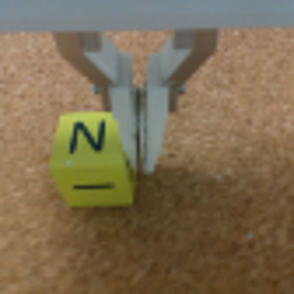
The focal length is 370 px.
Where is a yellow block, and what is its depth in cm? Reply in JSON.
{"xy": [89, 166], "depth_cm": 15.6}
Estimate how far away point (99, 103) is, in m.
0.241
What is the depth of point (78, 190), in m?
0.173
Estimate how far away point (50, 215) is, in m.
0.189
